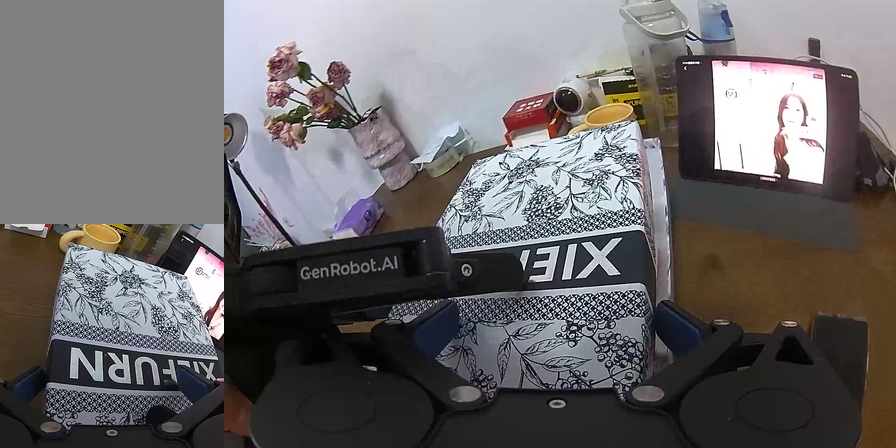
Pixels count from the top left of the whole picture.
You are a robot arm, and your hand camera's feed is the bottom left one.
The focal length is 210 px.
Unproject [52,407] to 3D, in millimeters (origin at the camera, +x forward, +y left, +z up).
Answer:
(112, 35, -43)

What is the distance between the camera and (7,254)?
379mm

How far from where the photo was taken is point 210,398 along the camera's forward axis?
0.255ft

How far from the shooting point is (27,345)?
0.300 meters

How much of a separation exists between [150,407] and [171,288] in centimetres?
13.4

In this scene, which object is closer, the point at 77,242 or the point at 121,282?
the point at 121,282

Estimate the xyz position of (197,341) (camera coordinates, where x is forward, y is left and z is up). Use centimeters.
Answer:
(18.1, -7.9, -0.6)

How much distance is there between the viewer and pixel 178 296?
211mm

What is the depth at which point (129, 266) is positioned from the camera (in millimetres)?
209

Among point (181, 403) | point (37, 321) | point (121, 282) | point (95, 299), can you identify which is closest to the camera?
point (181, 403)

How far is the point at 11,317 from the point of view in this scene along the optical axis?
312mm

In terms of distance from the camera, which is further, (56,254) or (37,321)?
(56,254)

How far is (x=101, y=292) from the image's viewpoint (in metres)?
0.173

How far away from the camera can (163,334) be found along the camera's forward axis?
17.2 centimetres

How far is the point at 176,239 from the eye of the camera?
0.378 m

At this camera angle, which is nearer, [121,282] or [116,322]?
[116,322]

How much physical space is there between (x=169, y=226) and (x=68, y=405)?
1.386 ft

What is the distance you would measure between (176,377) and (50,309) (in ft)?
0.879

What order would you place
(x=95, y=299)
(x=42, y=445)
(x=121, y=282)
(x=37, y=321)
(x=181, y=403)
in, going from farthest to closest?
(x=37, y=321) > (x=121, y=282) > (x=95, y=299) > (x=181, y=403) > (x=42, y=445)

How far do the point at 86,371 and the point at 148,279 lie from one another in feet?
0.411

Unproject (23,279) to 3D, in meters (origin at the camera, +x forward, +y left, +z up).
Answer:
(0.362, 0.172, 0.106)

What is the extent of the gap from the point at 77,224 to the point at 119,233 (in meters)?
0.120

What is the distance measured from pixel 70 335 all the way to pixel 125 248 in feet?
1.352
